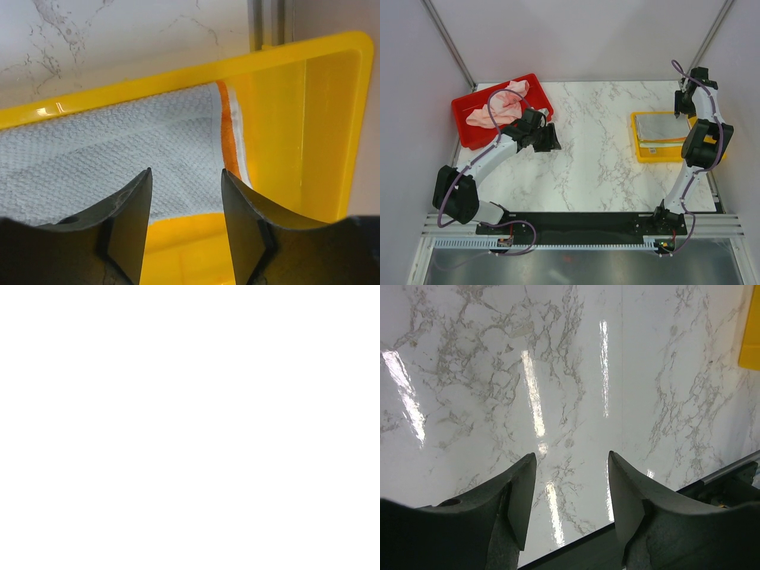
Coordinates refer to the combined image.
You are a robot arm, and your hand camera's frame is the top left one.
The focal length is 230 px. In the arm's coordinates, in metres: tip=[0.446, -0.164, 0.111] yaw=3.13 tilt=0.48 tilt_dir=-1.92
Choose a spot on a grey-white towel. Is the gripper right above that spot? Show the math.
Grey-white towel: pixel (118, 158)
Going straight down, the gripper lands at: (180, 157)
Offset right in the picture ≈ -0.044 m
Offset up in the picture ≈ 0.002 m
Picture right, in the arm's axes = (cos(yaw), sin(yaw)) = (cos(3.13), sin(3.13)) = (-1.000, 0.012)
Picture up, in the arm's axes = (-sin(yaw), cos(yaw)) = (-0.012, -1.000)
Move = offset right × picture right + offset up × picture up = -0.044 × (-1.000, 0.012) + 0.002 × (-0.012, -1.000) = (0.044, -0.003) m
New position = tip + move = (0.446, -0.164) + (0.044, -0.003) = (0.490, -0.167) m
Length of the move = √(0.044² + (-0.003)²) = 0.044 m
Lined up (within 0.02 m)? 0.044 ≥ 0.02, so no
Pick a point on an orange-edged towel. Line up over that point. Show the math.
Orange-edged towel: pixel (228, 133)
Going straight down, the gripper lands at: (180, 157)
Offset right in the picture ≈ 0.043 m
Offset up in the picture ≈ 0.007 m
Picture right, in the arm's axes = (cos(yaw), sin(yaw)) = (cos(3.13), sin(3.13)) = (-1.000, 0.012)
Picture up, in the arm's axes = (-sin(yaw), cos(yaw)) = (-0.012, -1.000)
Move = offset right × picture right + offset up × picture up = 0.043 × (-1.000, 0.012) + 0.007 × (-0.012, -1.000) = (-0.043, -0.006) m
New position = tip + move = (0.446, -0.164) + (-0.043, -0.006) = (0.403, -0.170) m
Length of the move = √((-0.043)² + (-0.006)²) = 0.043 m
Already lined up (within 0.02 m)? 0.043 ≥ 0.02, so no
